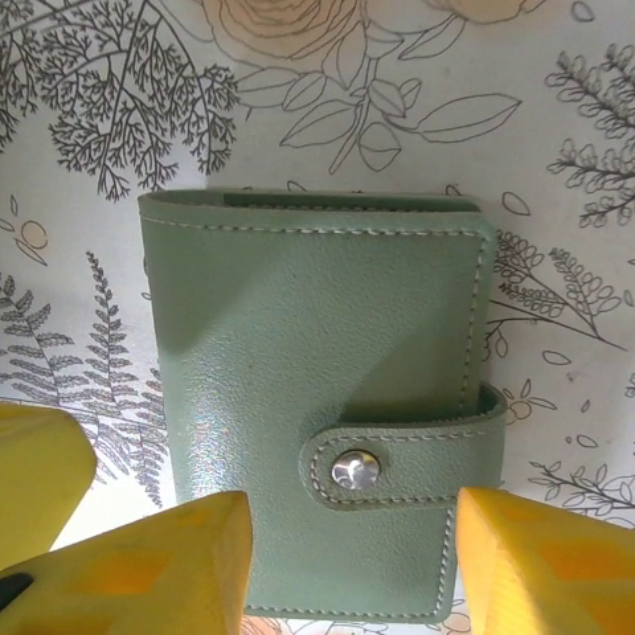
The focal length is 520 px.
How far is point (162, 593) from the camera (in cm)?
6.0
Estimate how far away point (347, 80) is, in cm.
10.7
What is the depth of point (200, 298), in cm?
10.3
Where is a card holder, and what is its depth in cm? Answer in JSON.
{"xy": [319, 332], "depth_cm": 10.1}
